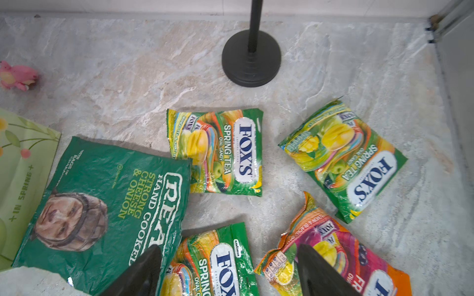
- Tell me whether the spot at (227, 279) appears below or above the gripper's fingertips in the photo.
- In the photo, the spot at (227, 279) is below the gripper's fingertips.
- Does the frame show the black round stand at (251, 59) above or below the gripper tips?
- The black round stand at (251, 59) appears above the gripper tips in the frame.
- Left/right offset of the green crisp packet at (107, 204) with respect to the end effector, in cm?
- Probably 19.0 cm left.
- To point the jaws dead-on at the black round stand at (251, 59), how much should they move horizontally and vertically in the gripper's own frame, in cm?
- The gripper should go 3.8 cm right and 10.1 cm up.
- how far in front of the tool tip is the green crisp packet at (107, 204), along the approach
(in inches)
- 5.3 in.
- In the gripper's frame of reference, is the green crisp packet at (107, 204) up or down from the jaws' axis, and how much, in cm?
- It's 8.9 cm down in the gripper's frame.
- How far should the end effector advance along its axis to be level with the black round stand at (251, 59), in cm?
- Estimated 29.1 cm.
